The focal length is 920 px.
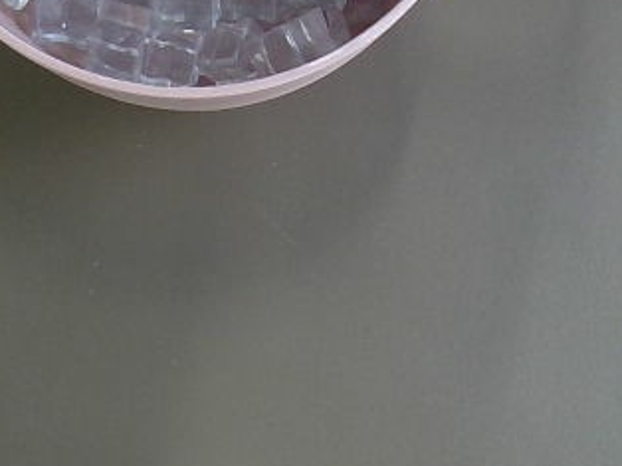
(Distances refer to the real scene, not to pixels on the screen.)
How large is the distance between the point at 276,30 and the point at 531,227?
13.8 cm

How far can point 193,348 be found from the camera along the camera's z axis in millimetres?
367

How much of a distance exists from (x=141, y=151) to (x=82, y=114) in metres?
0.030

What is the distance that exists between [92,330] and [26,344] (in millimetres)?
27

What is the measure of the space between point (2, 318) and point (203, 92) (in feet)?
0.459

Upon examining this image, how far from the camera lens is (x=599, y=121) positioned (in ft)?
1.296

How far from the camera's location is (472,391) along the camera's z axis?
1.217ft

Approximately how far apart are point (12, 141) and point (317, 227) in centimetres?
13.1

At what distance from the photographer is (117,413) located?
36.0 cm

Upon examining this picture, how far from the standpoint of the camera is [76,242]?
371 millimetres

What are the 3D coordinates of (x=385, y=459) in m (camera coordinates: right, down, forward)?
(0.030, 0.090, 0.364)

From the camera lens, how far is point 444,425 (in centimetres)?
36.8

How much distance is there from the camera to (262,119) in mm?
386

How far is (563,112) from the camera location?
0.395 m

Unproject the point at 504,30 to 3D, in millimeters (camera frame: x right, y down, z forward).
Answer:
(82, -85, 399)

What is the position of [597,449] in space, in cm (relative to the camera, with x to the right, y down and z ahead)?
(11.5, 8.7, 37.0)

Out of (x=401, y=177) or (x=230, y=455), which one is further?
(x=401, y=177)

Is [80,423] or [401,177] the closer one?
[80,423]

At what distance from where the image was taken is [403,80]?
0.393 meters

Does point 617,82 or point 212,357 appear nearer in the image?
point 212,357
